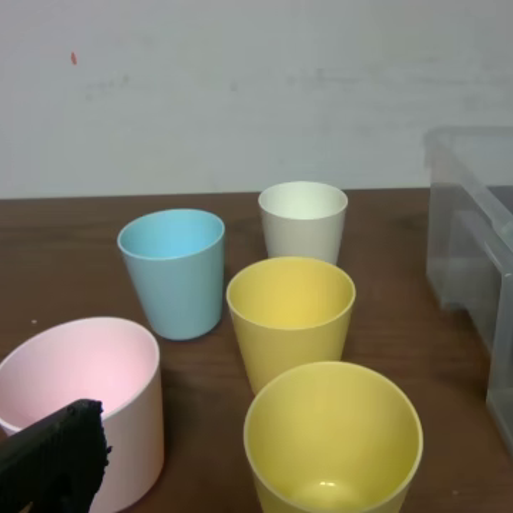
(1) how far sideways is the light blue cup at (173, 241) from the tool tip
Answer in centimeters.
Solution: 11.3 to the left
(2) Hey, is the pink cup at (90, 358) within 30cm of your fingertips right now?
Solution: yes
(3) What's the straight-line gap from fingertip to the yellow cup at (289, 294)? Answer in centimeters. Just the number.
Solution: 22.3
(4) From the fingertips, how far forward (along the gripper axis) is the light blue cup at (173, 241)? Answer in centimeters. Just the number.
Solution: 26.2
